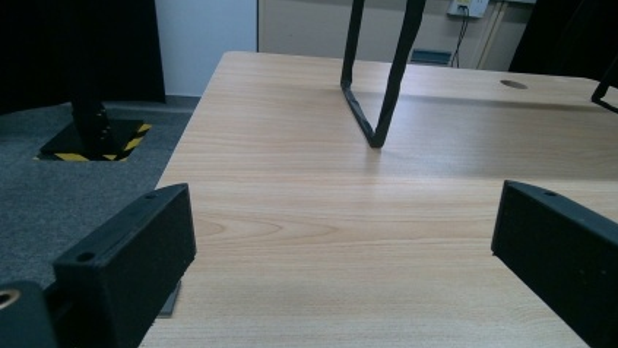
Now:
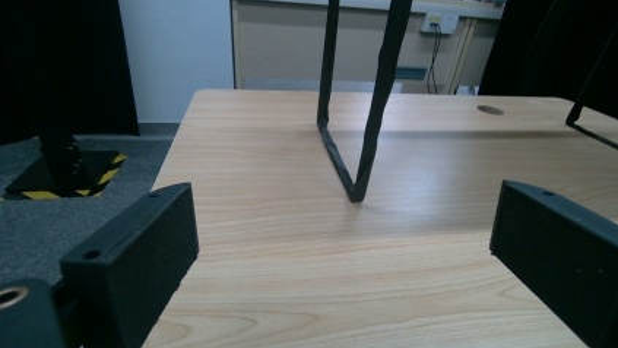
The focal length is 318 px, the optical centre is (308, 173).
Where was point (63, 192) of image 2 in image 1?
[92, 156]
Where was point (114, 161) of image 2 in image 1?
[139, 130]
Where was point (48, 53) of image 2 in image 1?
[82, 20]
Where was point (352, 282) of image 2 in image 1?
[370, 206]
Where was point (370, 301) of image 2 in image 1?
[386, 221]
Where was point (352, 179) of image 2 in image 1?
[373, 128]
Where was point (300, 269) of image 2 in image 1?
[322, 193]
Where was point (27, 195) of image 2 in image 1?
[59, 156]
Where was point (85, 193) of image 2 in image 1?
[112, 158]
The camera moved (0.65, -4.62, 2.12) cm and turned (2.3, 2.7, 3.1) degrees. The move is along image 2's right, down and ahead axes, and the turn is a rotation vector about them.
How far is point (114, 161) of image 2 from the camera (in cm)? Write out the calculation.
Same point in image 1: (139, 130)
Lens distortion: small
Without the rotation = (139, 130) rotated by (-2.3, -2.7, -3.1) degrees = (118, 152)
Parallax in y = 152 - 161 = -9 px, too small to triangulate
Depth by eye ≈ 150.8 cm
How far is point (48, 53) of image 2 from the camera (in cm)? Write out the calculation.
Same point in image 1: (82, 20)
Lens distortion: small
Without the rotation = (82, 20) rotated by (-2.3, -2.7, -3.1) degrees = (55, 43)
Parallax in y = 43 - 53 = -10 px
Pixels from centre = 43 - 173 = -130 px
Depth = (focal length * move down - pixels from centre * move ahead) / parallax = (318 * (-4.62) - (-130) * 2.12) / (-10) = (-1469.16 - (-275.6)) / (-10) = -1193.56 / (-10) = 119.4 cm
